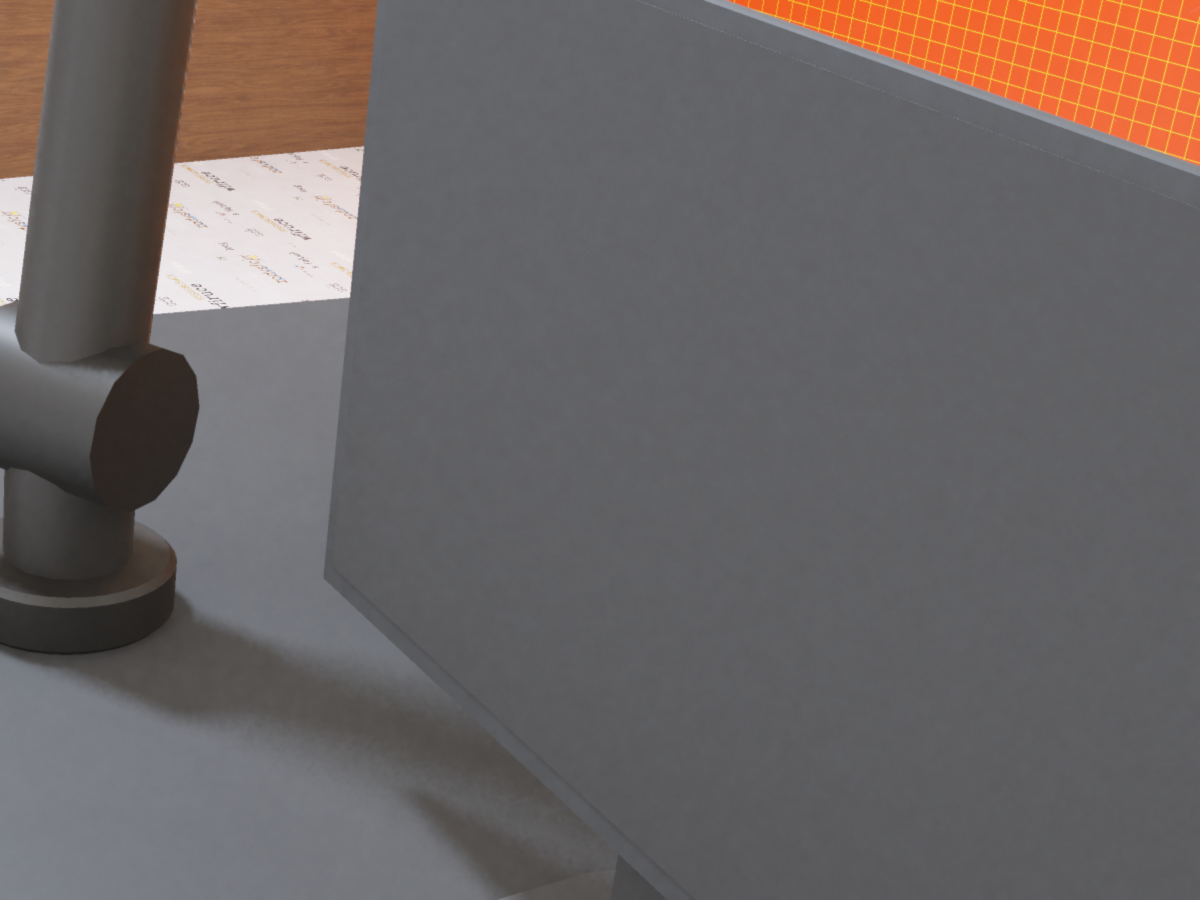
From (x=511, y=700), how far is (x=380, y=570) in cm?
11.7

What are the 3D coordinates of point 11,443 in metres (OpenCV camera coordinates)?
(-0.311, -0.003, 1.015)

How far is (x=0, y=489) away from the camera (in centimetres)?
122.0

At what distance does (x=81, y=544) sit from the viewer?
1043 millimetres

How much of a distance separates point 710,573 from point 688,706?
0.06m

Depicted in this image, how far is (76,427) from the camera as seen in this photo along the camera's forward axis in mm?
992

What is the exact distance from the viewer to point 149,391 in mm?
1021

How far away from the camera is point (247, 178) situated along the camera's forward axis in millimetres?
4585

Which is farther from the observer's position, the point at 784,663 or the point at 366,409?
the point at 366,409

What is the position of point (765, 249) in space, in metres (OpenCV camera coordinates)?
(0.056, -0.068, 0.656)

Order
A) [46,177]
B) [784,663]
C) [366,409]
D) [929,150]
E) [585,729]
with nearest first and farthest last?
[929,150] → [784,663] → [585,729] → [366,409] → [46,177]

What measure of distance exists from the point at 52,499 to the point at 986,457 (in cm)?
60.7

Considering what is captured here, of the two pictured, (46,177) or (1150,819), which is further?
(46,177)

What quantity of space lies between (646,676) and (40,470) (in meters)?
0.42

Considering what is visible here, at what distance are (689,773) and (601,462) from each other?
0.12m

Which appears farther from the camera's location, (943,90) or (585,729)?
(585,729)

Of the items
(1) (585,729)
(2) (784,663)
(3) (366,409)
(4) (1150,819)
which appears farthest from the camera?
(3) (366,409)

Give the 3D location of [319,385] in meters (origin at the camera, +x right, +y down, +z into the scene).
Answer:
(-0.213, -0.049, 1.461)

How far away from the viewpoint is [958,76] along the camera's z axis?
12.465ft

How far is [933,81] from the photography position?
585 mm

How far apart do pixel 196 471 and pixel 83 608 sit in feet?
0.87

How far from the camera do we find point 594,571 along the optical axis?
762 mm

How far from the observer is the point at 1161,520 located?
0.53 metres
